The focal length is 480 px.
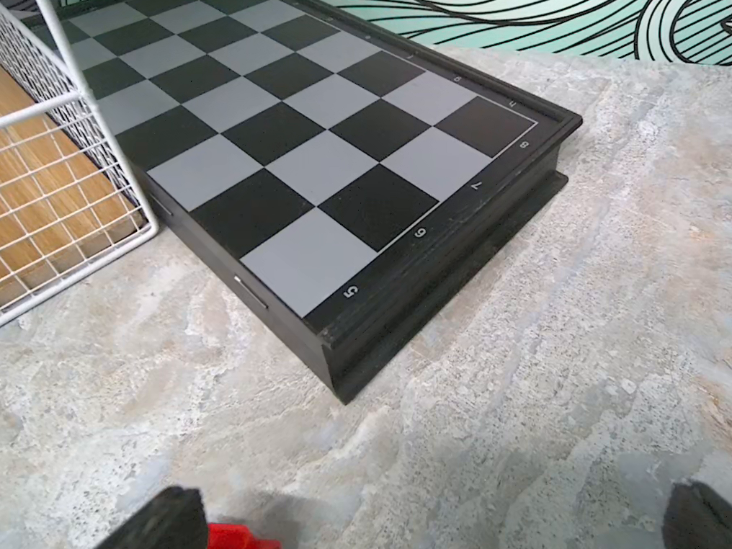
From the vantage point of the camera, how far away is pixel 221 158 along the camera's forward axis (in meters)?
0.261

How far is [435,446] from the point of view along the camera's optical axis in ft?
0.644

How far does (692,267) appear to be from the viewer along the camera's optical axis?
23.6 cm

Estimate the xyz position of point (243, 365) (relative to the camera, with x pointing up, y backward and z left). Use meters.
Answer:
(-0.037, -0.226, 0.053)

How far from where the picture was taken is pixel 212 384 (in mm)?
223

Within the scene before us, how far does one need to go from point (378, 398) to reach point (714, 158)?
0.263m

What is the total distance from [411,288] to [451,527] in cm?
8.6

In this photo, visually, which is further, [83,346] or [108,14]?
[108,14]

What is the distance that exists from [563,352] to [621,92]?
0.793 ft

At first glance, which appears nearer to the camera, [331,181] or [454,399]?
[454,399]

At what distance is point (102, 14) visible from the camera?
39.1 cm

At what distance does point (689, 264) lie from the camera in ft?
0.778

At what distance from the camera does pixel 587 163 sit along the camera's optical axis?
0.293m

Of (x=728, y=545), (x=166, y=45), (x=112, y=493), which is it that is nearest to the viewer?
(x=728, y=545)

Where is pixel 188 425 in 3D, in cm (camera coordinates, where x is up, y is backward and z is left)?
(-5.7, -21.3, 7.1)

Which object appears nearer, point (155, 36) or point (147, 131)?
point (147, 131)

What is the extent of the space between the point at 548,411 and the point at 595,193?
0.138 m

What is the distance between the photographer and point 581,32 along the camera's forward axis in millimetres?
389

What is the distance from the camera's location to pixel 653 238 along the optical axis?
250 millimetres

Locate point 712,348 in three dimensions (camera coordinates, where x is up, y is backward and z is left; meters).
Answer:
(-0.031, -0.208, -0.158)

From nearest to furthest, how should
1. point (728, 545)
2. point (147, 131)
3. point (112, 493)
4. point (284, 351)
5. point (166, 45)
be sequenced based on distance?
point (728, 545) < point (112, 493) < point (284, 351) < point (147, 131) < point (166, 45)

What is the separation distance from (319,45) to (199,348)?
0.216 metres

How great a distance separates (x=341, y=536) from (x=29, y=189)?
24.4 centimetres
